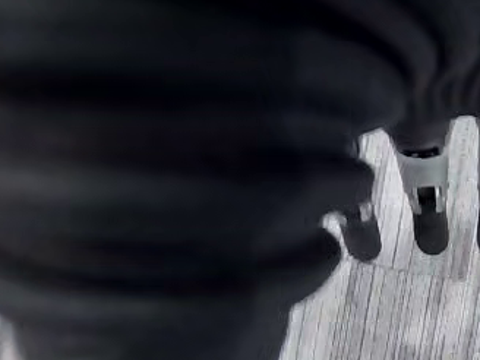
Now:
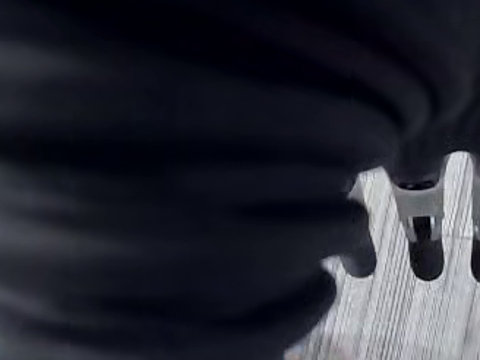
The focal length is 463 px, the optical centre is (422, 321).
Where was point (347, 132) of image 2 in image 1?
on the gripper
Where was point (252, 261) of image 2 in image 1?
on the gripper
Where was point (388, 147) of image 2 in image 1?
on the gripper
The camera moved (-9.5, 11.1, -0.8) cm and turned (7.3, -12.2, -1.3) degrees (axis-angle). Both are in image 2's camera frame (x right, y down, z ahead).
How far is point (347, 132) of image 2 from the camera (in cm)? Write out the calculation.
Match in image 1: it moves with the camera, so can't triangulate
Depth by eye ≈ 6.1 cm
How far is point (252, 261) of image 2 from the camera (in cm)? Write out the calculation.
Match in image 1: it moves with the camera, so can't triangulate
Depth by eye ≈ 6.1 cm
